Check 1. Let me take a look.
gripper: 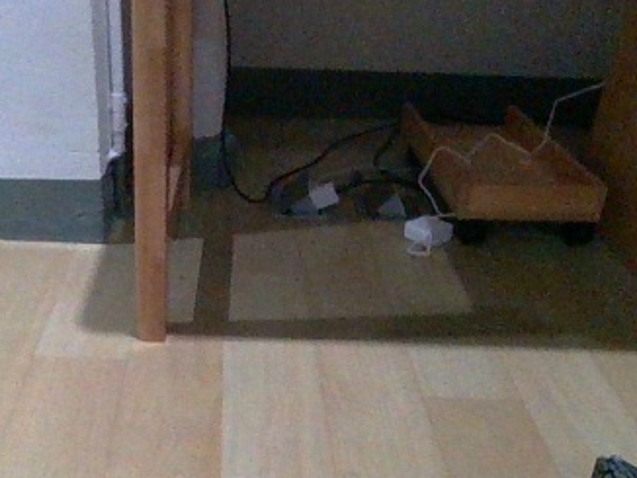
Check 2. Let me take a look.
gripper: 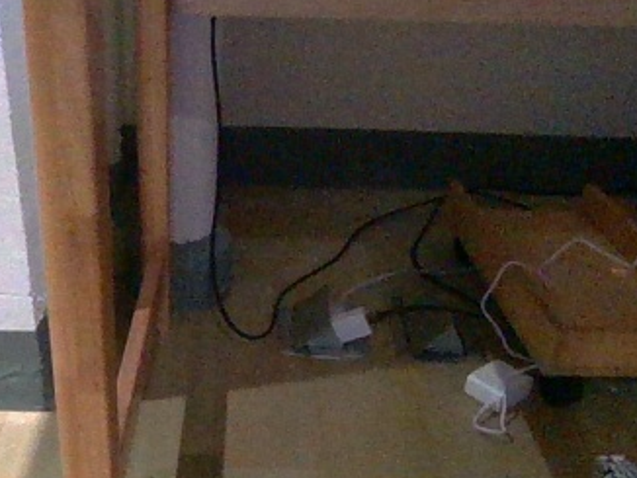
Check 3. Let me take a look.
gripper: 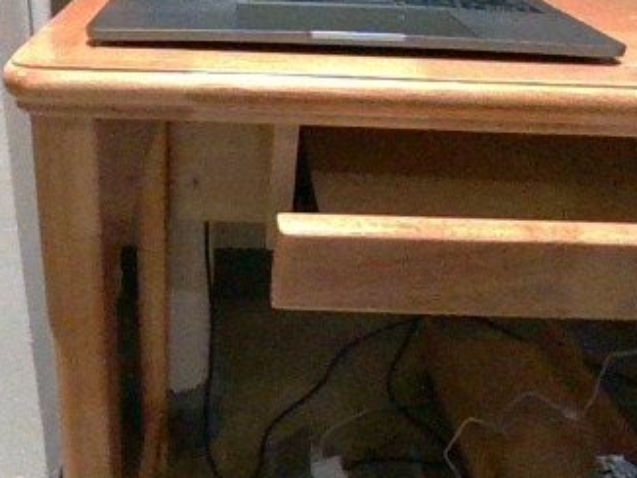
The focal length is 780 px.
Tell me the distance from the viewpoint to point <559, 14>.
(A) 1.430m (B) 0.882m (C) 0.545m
C

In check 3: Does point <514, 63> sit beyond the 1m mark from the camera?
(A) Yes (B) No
B

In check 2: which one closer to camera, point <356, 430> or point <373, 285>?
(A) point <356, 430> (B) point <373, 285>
A

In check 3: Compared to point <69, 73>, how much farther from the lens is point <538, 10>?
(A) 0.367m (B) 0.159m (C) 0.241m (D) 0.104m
B

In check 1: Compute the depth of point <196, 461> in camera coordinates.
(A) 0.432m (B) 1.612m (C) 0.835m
C

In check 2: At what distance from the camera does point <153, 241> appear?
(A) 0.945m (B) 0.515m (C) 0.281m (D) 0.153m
A

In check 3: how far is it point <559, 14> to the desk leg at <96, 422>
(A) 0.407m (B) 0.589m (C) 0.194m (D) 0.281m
A

